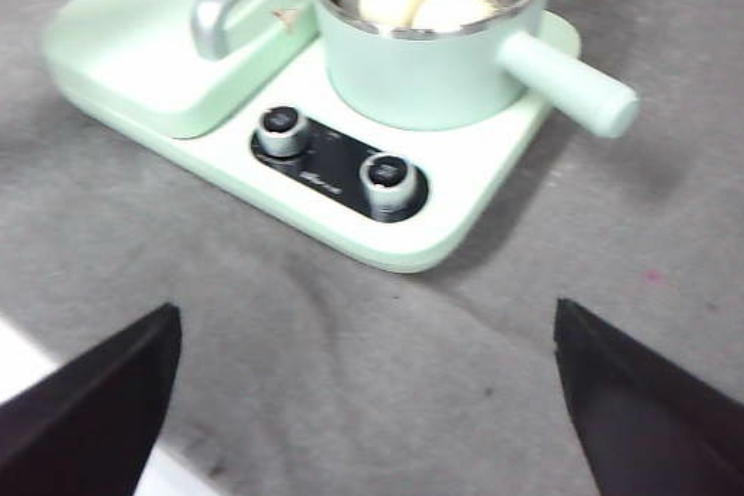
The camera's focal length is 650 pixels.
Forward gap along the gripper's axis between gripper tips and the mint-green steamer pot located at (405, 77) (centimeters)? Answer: The mint-green steamer pot located at (405, 77): 29.7 centimeters.
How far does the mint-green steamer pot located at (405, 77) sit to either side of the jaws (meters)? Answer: Maybe 0.024 meters right.
